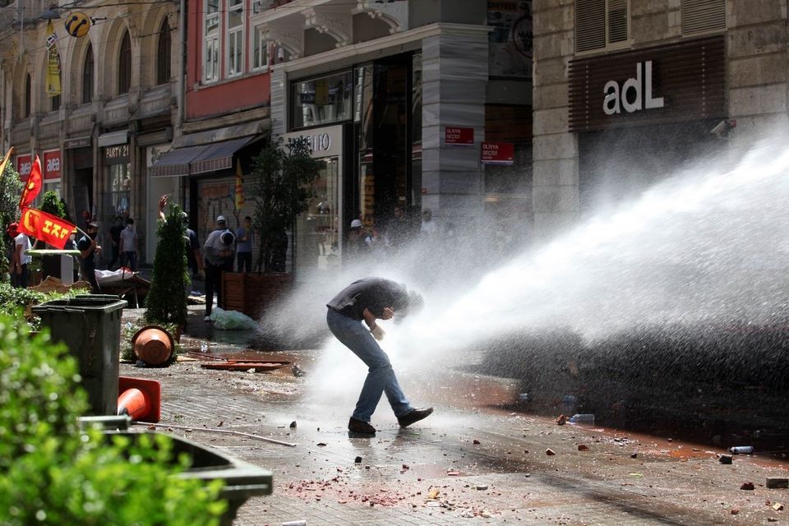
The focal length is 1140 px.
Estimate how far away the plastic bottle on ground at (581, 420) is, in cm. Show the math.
Edge pixels: (569, 419), (594, 419)
Real span ≈ 21.8 cm
Apparent span = 594 − 569 = 25 px
Depth = focal length × real span ÷ apparent span = 1140 × 21.8 ÷ 25 = 994.1 cm
